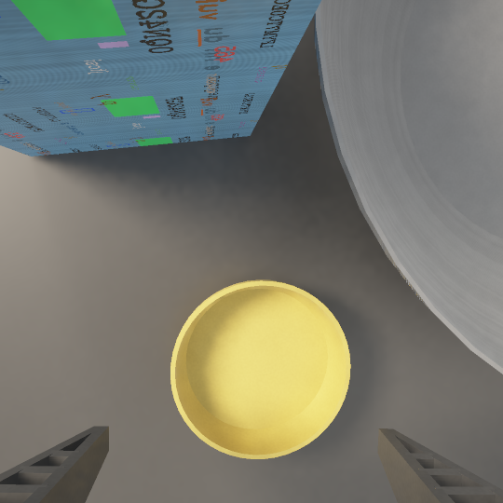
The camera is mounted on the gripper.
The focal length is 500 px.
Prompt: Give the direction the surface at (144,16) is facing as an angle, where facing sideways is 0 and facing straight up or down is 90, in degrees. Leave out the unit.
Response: 0

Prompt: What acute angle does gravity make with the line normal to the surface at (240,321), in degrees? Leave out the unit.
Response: 0

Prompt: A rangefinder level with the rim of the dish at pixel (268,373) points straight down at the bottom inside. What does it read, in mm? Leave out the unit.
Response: 13

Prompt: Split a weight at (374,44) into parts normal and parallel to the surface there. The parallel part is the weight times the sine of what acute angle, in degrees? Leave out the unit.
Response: 45

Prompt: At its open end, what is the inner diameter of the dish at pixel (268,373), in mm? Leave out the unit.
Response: 55

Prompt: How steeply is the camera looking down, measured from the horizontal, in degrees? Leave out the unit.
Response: 84

